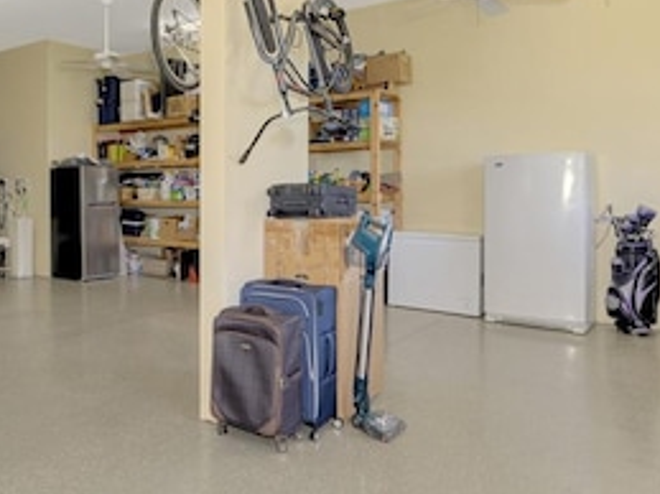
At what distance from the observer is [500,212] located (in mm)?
6304

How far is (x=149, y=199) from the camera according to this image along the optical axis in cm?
856

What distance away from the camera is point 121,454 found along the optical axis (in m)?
2.86

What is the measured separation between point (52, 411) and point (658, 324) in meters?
5.10

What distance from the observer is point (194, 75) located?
13.2 ft

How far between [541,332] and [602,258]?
981 millimetres

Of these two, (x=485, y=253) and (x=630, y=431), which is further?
(x=485, y=253)

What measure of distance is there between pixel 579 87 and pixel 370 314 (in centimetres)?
384

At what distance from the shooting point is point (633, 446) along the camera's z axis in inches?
142

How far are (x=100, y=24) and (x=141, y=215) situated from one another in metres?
2.80

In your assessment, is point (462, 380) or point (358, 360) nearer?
point (358, 360)

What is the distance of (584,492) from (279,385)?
4.04ft

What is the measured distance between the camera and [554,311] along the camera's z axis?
6.16 m

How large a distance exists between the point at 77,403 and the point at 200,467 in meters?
1.02

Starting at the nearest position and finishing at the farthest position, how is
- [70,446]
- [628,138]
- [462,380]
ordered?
1. [70,446]
2. [462,380]
3. [628,138]

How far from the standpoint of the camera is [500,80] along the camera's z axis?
670 cm

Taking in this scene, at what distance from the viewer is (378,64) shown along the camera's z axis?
6.94 m

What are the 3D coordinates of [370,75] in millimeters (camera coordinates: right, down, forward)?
(347, -1841, 6972)

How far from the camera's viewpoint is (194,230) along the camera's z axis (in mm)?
8362

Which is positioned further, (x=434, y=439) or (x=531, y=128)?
(x=531, y=128)

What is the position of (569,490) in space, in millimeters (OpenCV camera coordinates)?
(865, 942, 3056)

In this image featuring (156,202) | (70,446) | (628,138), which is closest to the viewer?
(70,446)

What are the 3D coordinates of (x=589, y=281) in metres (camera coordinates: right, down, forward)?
(2.00, 0.23, 6.26)
